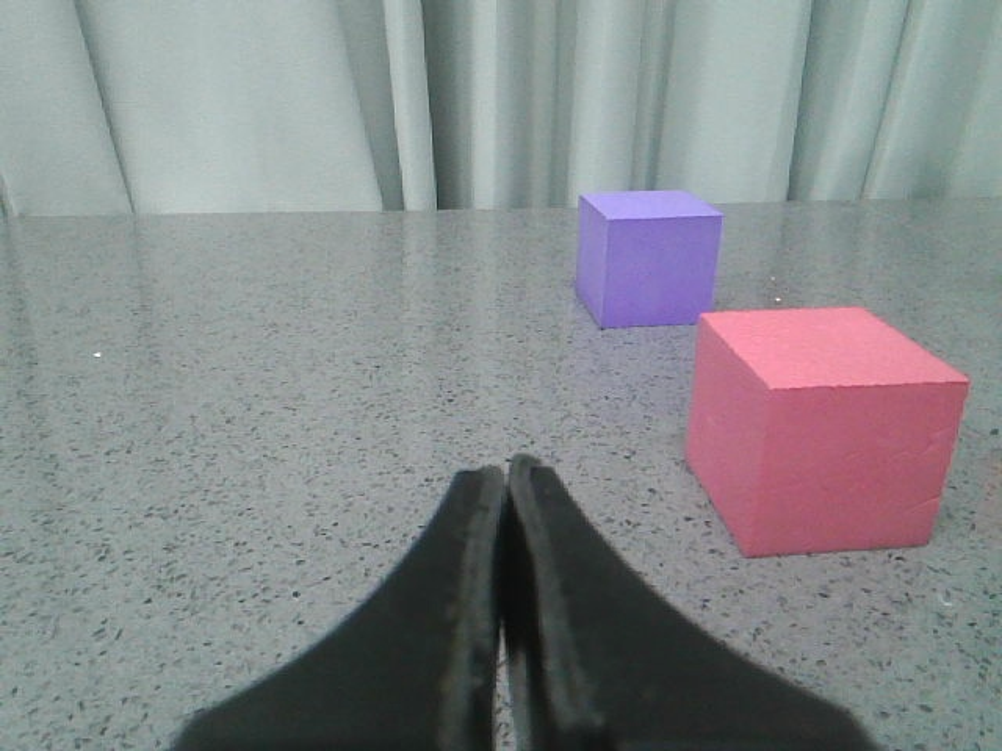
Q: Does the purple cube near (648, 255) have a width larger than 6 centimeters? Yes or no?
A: yes
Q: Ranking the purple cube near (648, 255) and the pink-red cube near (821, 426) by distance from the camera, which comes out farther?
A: the purple cube
